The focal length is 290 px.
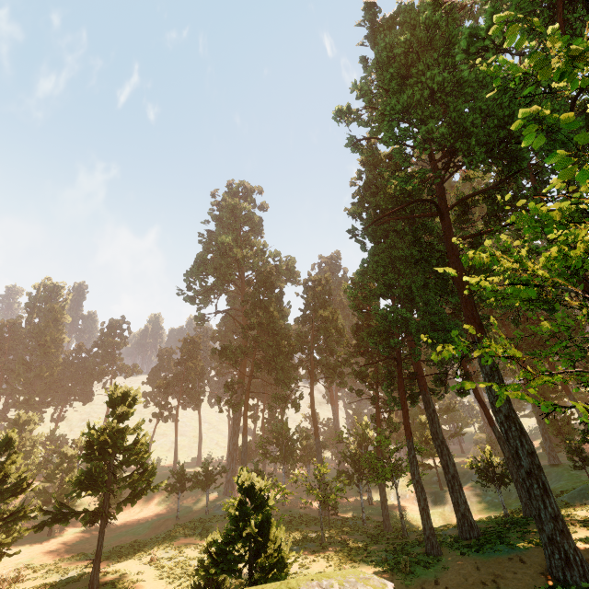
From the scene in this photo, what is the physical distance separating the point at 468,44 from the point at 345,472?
114ft

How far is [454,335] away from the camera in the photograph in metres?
4.97

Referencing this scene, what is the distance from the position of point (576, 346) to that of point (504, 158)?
1321 cm

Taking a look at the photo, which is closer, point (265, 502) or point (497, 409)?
point (265, 502)

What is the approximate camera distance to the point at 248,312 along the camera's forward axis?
39406 millimetres

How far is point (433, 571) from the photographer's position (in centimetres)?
1562

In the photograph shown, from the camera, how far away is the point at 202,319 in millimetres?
50781

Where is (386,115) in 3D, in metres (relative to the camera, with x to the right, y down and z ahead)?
(7.37, -14.41, 23.70)

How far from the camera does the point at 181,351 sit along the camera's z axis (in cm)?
5744

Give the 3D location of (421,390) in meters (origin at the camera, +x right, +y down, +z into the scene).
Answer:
(10.13, 7.64, 23.41)

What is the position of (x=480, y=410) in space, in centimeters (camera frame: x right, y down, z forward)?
(3554, 2220, 5616)

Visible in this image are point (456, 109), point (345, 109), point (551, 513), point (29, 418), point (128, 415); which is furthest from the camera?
point (29, 418)

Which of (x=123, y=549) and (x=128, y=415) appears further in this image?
(x=123, y=549)

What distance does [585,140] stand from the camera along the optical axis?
2402mm

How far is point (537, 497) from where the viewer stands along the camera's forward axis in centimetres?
1360

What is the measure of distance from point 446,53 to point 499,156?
729 cm

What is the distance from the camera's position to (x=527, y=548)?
15.4 meters

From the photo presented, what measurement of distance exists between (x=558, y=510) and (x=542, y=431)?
87.4 feet

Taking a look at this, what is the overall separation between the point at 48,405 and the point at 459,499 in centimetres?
7125

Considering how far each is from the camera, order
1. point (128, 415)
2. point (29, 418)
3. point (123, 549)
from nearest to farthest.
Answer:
point (128, 415)
point (123, 549)
point (29, 418)

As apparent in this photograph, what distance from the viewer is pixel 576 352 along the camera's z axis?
14000 millimetres

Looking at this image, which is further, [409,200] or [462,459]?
[462,459]

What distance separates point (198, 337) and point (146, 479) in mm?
40372
